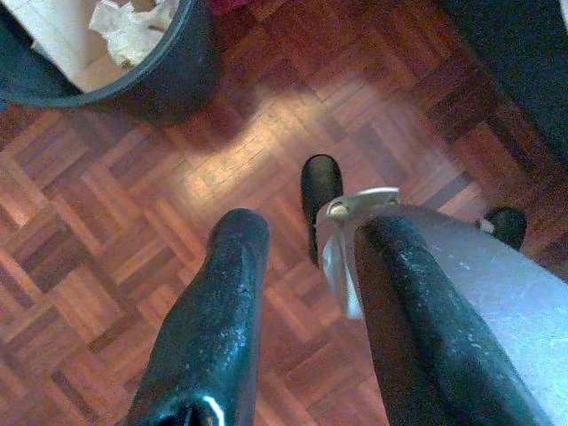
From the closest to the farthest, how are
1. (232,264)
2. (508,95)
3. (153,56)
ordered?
(232,264) < (153,56) < (508,95)

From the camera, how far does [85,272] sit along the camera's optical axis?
0.65 metres

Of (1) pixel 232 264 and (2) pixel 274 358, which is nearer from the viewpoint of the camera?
(1) pixel 232 264

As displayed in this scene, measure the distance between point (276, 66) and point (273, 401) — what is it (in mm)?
598

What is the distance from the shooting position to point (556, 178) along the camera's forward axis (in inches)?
24.03

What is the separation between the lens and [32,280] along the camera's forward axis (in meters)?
0.65

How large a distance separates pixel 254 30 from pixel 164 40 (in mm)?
311

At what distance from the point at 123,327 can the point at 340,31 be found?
64.9 centimetres

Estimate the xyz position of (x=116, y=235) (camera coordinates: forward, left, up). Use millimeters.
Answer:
(644, 303, -41)

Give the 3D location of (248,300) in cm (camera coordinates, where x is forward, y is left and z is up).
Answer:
(6.3, 0.6, -1.5)

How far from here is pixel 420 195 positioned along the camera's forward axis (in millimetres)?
619

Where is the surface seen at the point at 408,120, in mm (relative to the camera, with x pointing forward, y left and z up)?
(610, -212, 159)

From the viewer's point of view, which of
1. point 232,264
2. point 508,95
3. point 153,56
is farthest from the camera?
point 508,95

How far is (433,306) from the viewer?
62 millimetres

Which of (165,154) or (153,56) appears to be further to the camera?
(165,154)

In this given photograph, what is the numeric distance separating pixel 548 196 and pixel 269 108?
0.51m

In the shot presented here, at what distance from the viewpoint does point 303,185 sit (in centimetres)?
61.8

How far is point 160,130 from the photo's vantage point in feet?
2.06

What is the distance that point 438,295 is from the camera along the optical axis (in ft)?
0.21

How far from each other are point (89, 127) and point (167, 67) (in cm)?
34.3

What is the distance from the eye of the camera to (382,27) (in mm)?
601

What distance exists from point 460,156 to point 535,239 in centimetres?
19.8

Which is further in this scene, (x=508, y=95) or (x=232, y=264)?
(x=508, y=95)
